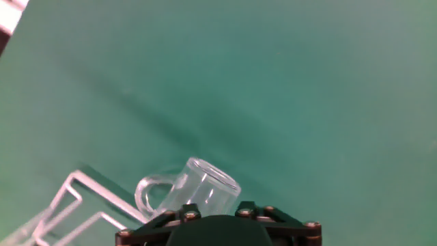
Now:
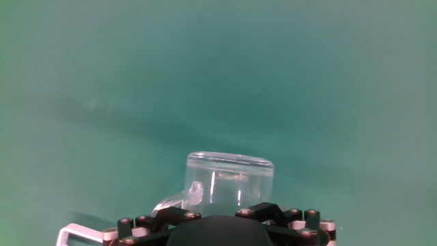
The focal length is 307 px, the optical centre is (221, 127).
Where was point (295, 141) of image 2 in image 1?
[261, 170]
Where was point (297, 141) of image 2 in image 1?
[262, 171]
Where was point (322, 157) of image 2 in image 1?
[274, 187]
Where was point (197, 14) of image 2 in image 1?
[232, 57]
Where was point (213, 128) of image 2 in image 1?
[210, 140]
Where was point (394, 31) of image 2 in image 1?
[353, 126]
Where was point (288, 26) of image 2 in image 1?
[289, 94]
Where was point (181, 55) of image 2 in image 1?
[209, 80]
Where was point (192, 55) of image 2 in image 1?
[216, 84]
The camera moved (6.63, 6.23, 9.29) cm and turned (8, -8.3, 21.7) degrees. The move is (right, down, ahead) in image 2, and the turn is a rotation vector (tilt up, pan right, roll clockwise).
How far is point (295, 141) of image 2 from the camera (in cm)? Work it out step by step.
In image 1: (261, 170)
Lens distortion: small
With the camera's turn undone = (261, 170) rotated by (-8, 8.3, -21.7) degrees = (331, 188)
Shift in y = 188 - 141 = 47 px
Pixels from centre = 188 - 127 = 61 px
Depth = (focal length × move down - pixels from centre × move ahead) / shift = (307 × 6.23 - 61 × 9.29) / 47 = (1912.61 - 566.69) / 47 = 1345.92 / 47 = 28.6 cm
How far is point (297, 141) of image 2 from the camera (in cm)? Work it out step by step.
In image 1: (262, 171)
Lens distortion: small
With the camera's turn undone = (262, 171) rotated by (-8, 8.3, -21.7) degrees = (332, 189)
Shift in y = 189 - 141 = 48 px
Pixels from centre = 189 - 127 = 62 px
Depth = (focal length × move down - pixels from centre × move ahead) / shift = (307 × 6.23 - 62 × 9.29) / 48 = (1912.61 - 575.98) / 48 = 1336.63 / 48 = 27.8 cm
